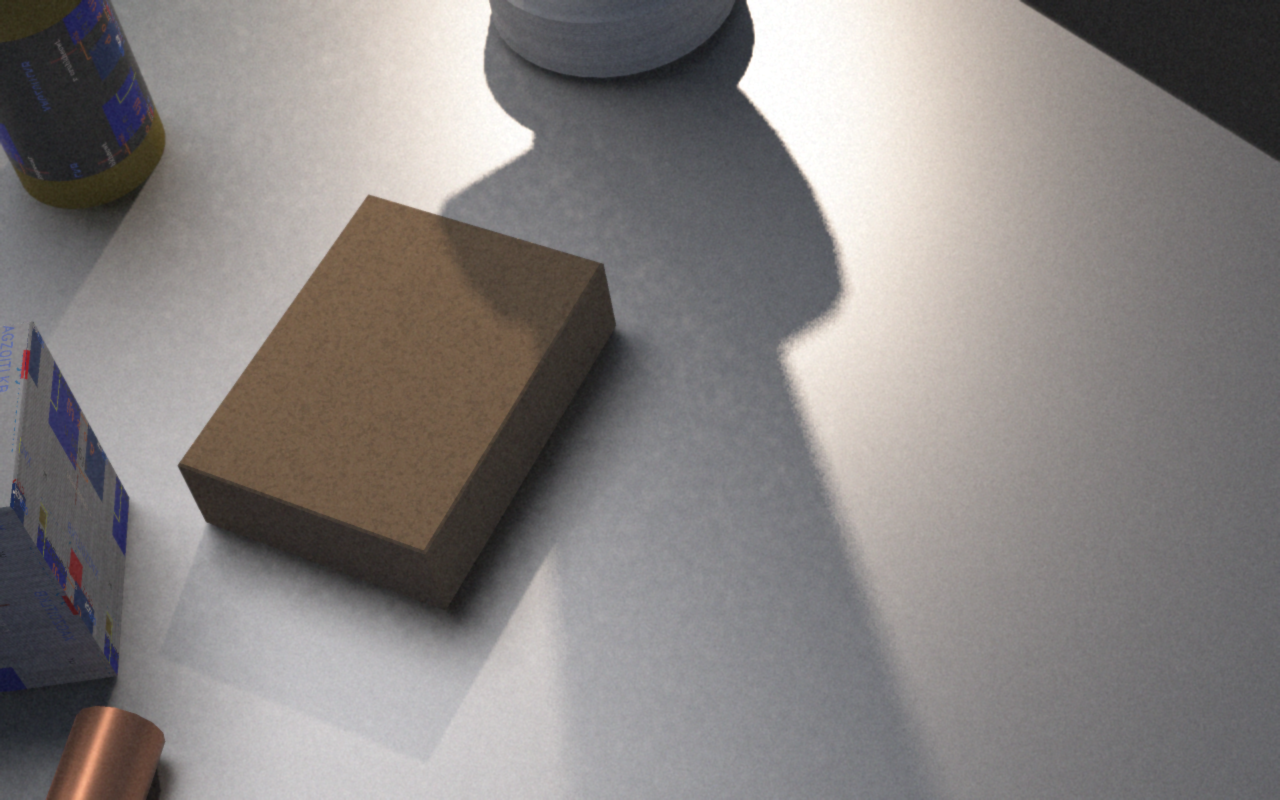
(1) please estimate depth for the box at pixel (402,398)
Solution: 0.677 m
(2) Say how far the surface at (58,158) is from the box at pixel (402,398).
Solution: 0.182 m
(3) Let me know the depth of the surface at (58,158).
Solution: 0.770 m
(4) Estimate how far the surface at (454,461) lies from the surface at (85,157) in the physical scene.
Solution: 0.208 m
(5) Less than 2 m between the lens and the surface at (85,157)? True or false?
Solution: true
(6) Is the surface at (370,45) more in the foreground than the surface at (169,598)? True or false?
Solution: false
(7) Less than 1 m from the camera: is that where the surface at (454,461) is? True or false?
Solution: true
